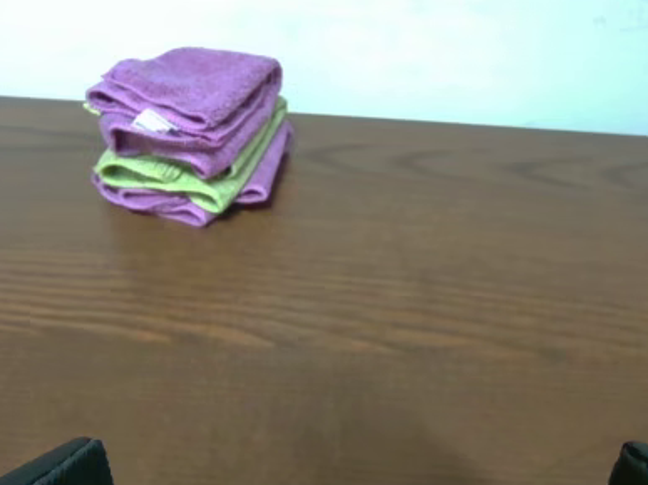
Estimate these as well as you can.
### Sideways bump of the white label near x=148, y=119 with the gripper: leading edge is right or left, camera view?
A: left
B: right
A

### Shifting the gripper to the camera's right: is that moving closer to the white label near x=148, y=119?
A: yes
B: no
B

